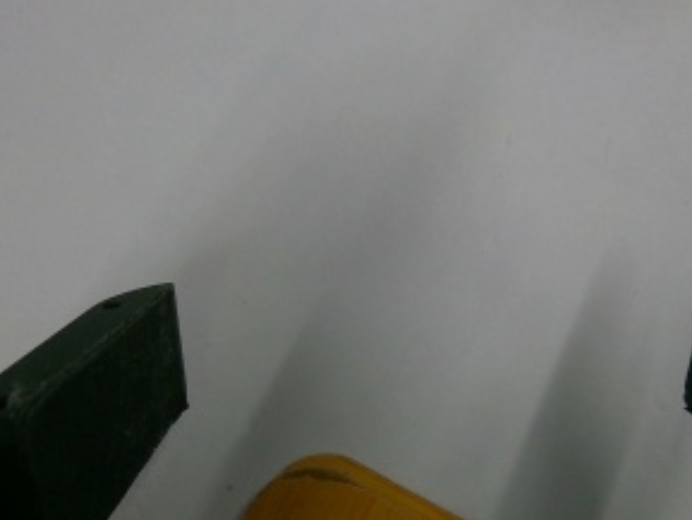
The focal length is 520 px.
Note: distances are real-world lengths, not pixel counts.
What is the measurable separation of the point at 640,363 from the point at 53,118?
6.37 inches

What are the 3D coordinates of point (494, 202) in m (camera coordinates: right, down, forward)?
(0.038, -0.015, 0.131)

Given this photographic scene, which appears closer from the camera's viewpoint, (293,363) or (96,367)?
(96,367)

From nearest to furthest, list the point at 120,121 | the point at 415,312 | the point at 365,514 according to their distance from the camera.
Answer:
the point at 365,514 < the point at 415,312 < the point at 120,121

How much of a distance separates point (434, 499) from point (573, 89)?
0.370ft

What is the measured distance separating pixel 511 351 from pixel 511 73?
0.078m

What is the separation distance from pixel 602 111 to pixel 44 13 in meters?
0.161

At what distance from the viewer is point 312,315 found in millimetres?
124

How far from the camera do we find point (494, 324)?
0.121m

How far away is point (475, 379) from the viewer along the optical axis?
0.117 m

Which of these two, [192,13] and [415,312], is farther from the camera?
[192,13]

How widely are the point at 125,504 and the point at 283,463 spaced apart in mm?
34

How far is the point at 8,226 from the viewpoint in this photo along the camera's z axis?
136 millimetres

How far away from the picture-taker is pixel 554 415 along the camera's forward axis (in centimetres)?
11.3

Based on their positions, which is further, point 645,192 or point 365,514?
point 645,192

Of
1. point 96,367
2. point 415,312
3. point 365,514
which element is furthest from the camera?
point 415,312

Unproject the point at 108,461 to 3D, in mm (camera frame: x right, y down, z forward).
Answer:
(-30, 26, 68)

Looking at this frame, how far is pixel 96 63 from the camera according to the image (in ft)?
0.494

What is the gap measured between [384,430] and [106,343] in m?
0.067

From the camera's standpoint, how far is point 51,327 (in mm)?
127

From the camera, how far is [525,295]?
12.3cm

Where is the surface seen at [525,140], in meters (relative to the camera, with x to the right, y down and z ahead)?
(0.048, -0.032, 0.136)

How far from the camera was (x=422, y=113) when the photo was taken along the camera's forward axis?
0.140m
